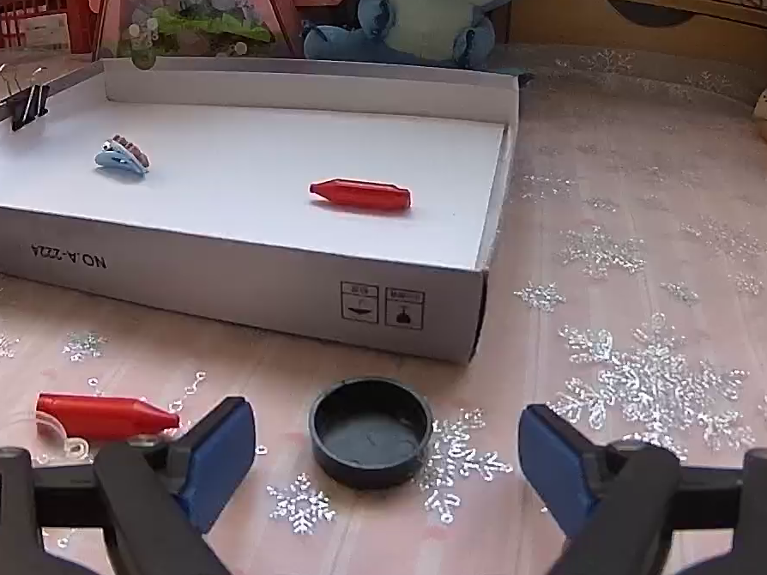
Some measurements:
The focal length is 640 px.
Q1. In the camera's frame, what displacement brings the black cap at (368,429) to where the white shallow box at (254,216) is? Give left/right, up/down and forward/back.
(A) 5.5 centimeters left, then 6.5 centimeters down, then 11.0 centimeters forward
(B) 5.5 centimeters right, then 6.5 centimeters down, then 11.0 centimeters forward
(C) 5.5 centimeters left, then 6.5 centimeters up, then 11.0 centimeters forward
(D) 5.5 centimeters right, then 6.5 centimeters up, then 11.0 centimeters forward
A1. C

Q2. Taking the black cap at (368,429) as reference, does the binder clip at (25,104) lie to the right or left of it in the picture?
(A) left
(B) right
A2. A

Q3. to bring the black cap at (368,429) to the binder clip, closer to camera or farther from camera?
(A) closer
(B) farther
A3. B

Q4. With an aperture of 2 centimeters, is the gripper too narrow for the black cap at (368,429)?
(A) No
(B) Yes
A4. B

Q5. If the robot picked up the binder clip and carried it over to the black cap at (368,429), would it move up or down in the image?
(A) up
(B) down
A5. B

